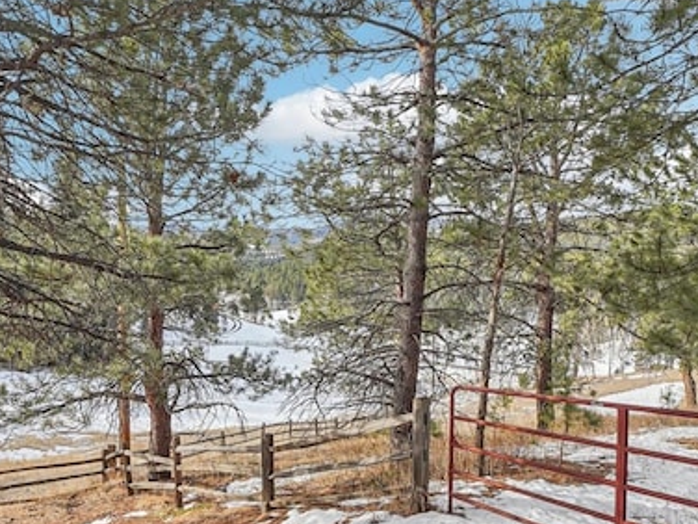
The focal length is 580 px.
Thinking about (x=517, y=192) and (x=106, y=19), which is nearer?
(x=106, y=19)

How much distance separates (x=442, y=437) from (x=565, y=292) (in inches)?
131

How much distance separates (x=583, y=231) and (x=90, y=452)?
2153 cm

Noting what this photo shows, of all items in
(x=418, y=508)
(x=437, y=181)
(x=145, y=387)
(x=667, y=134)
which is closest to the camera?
(x=667, y=134)

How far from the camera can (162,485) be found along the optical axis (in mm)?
8704

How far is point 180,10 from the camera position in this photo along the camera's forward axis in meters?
4.32

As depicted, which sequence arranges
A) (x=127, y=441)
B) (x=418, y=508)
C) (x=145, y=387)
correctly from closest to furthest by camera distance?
(x=418, y=508)
(x=145, y=387)
(x=127, y=441)

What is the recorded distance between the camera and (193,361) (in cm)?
970

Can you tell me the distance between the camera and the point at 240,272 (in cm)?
885

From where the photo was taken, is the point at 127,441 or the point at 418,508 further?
the point at 127,441

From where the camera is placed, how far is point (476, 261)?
9110mm

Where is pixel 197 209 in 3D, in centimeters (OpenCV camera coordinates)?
(-236, -81, 905)

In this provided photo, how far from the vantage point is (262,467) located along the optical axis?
6.60 meters

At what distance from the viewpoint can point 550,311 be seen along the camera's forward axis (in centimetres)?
1091

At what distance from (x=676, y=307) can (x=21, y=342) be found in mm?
7116

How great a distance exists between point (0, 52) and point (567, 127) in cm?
546

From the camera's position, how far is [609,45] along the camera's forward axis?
4.32 metres

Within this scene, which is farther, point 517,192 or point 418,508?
point 517,192

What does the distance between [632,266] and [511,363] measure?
5247 mm

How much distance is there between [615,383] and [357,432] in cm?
4193

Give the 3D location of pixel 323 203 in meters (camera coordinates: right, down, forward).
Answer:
(-0.34, -0.78, 7.82)

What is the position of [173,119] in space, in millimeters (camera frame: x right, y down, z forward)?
(-1540, -1240, 5130)

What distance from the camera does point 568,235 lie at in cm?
1078
